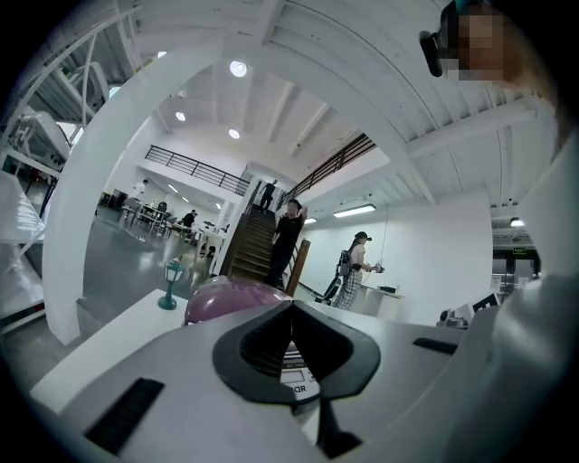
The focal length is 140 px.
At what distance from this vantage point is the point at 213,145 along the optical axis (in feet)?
18.611

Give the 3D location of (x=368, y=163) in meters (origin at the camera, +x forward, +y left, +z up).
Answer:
(1.892, -1.290, 1.151)

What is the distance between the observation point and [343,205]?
11.621 ft

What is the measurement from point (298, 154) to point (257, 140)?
7.819 feet

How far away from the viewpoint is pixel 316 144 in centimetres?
581.0

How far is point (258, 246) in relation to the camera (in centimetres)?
376.8

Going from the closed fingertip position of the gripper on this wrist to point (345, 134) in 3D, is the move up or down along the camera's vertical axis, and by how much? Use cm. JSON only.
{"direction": "up", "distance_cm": 424.3}

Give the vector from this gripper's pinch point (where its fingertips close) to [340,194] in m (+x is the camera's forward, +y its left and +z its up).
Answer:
(2.745, -1.131, 0.920)

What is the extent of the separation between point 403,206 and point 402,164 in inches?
53.72

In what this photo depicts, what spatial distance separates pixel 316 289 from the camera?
3.990 metres

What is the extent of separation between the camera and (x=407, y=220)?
2.220 metres

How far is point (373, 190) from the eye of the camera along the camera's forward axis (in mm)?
2482

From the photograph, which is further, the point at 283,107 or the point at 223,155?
the point at 223,155

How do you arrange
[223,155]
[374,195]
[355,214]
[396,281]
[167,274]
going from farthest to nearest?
[223,155], [355,214], [374,195], [396,281], [167,274]

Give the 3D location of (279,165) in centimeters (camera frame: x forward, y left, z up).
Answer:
(698.7, 54.4, 377.5)

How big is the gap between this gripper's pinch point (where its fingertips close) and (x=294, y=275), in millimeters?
2760

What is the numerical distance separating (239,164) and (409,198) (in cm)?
713.9

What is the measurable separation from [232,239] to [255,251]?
1.233 metres

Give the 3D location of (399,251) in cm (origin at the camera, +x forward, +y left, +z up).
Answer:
(220.5, -212.1, -34.4)

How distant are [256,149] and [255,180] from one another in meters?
5.439

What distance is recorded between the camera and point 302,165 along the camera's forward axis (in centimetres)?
744.2

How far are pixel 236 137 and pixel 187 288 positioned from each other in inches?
251.03

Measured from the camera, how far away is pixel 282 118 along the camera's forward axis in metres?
5.032

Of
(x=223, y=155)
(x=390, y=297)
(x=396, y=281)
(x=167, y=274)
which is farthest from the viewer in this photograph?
(x=223, y=155)

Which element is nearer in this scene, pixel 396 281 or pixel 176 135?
pixel 396 281

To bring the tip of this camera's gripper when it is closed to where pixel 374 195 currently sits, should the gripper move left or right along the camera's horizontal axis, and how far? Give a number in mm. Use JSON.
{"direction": "right", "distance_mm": 1863}

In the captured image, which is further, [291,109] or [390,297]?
[291,109]
